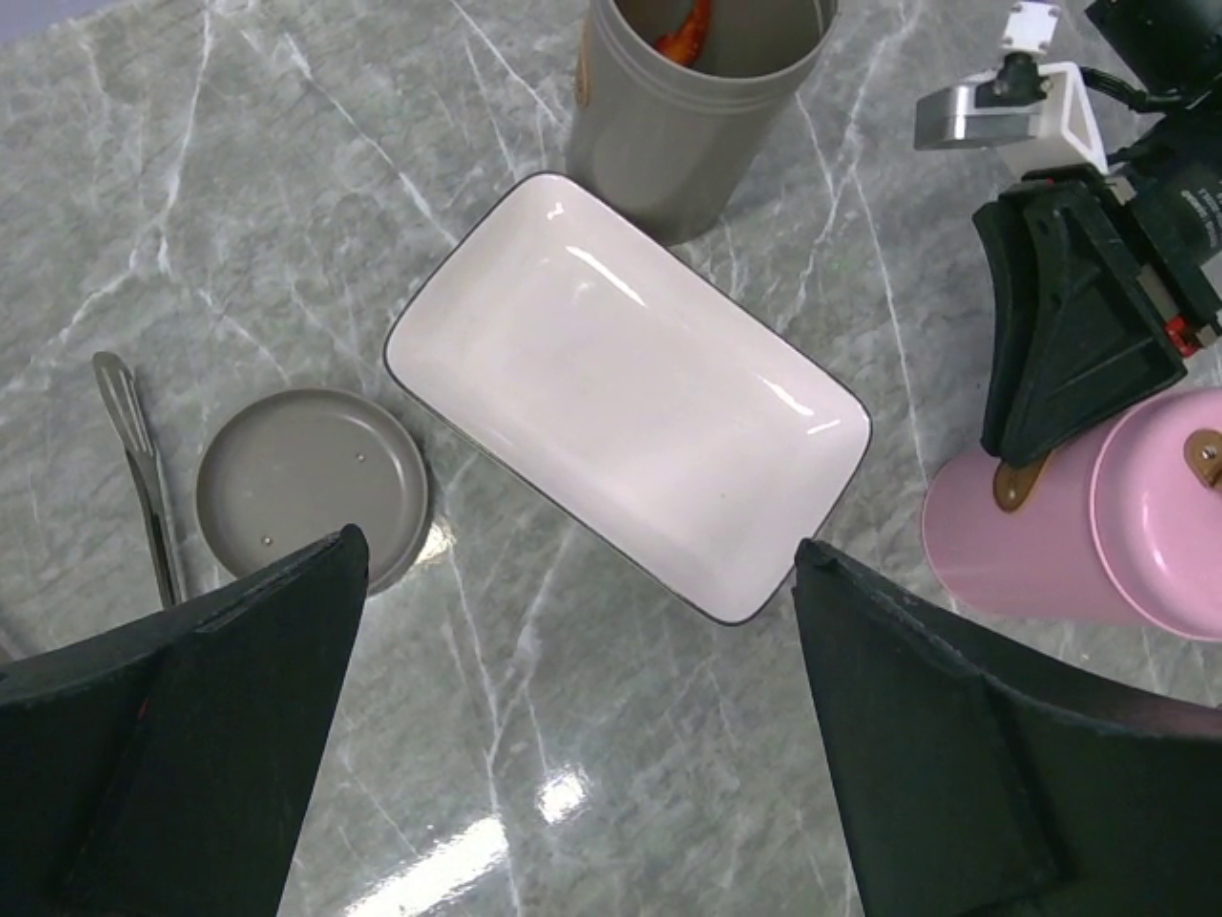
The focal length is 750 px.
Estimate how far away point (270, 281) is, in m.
0.420
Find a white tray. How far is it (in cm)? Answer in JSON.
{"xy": [566, 342], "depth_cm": 42.5}
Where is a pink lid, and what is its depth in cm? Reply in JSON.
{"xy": [1156, 520], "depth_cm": 29.9}
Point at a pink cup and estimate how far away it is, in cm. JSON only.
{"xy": [1114, 539], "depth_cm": 31.1}
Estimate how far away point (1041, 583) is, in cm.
36.7
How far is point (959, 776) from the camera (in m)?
0.080
